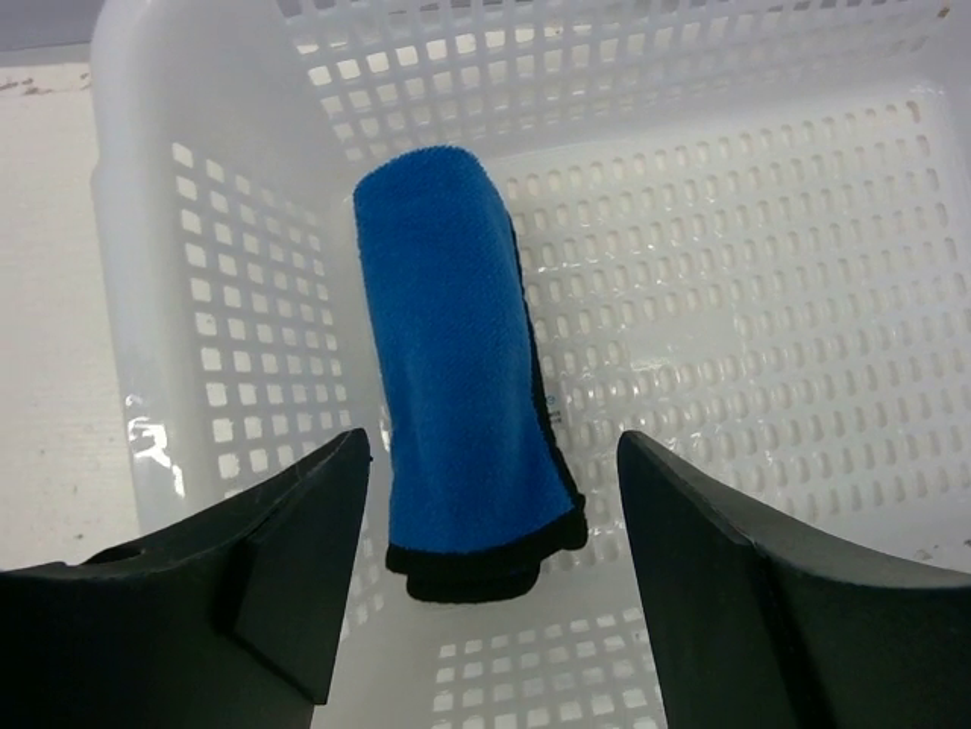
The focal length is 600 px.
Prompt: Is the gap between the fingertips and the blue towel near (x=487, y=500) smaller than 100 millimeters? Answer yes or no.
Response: Yes

